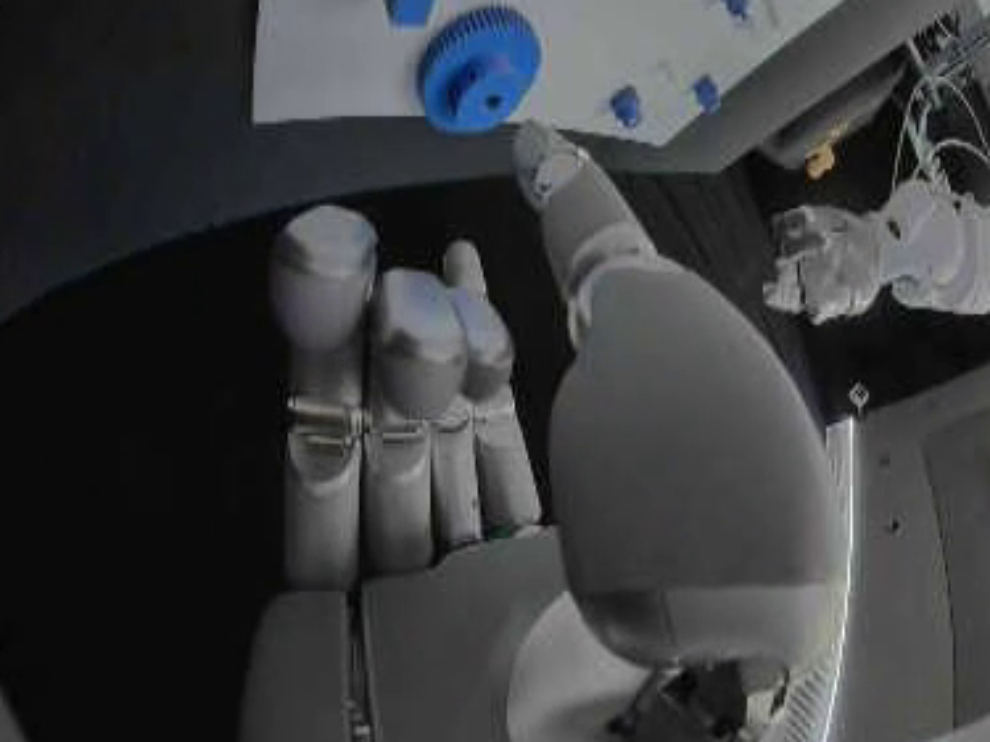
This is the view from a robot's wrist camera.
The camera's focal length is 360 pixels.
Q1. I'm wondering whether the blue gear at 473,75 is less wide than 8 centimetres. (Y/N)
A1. Y.

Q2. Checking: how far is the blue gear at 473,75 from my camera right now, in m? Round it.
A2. Depth: 0.14 metres.

